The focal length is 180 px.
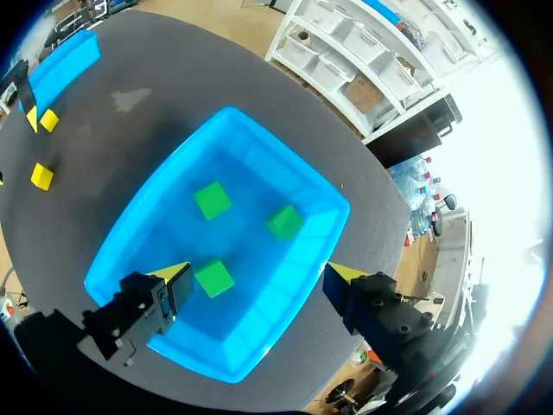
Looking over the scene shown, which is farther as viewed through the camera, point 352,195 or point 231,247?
point 352,195

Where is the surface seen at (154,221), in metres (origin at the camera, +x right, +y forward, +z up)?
(-0.122, 0.172, -0.021)

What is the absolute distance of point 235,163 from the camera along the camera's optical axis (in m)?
0.218

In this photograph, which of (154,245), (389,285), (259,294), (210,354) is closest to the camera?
(389,285)

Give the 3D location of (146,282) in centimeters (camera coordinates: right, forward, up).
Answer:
(-5.1, 6.1, -3.4)

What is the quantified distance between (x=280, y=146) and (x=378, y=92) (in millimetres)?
1446

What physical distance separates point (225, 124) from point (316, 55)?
140.8 cm

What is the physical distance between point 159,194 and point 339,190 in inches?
9.58

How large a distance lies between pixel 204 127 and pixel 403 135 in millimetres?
1558

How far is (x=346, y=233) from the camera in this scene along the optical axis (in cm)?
25.8

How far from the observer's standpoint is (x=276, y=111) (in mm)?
264

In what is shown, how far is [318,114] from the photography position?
0.291 meters

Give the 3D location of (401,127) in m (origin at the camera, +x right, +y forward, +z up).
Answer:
(1.059, 1.052, 0.586)

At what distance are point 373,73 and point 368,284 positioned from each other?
4.523 feet

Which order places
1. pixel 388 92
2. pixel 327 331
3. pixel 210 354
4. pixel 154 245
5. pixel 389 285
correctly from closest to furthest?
pixel 389 285, pixel 210 354, pixel 154 245, pixel 327 331, pixel 388 92

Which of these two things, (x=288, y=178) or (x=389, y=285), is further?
(x=288, y=178)

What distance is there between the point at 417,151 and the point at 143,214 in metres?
1.701

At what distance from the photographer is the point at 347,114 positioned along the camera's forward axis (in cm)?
122.7

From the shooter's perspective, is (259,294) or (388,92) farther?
(388,92)

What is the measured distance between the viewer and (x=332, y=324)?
0.731 ft

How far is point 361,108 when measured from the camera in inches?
49.41

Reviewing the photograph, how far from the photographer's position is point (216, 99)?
0.237 meters

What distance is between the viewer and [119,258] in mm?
130
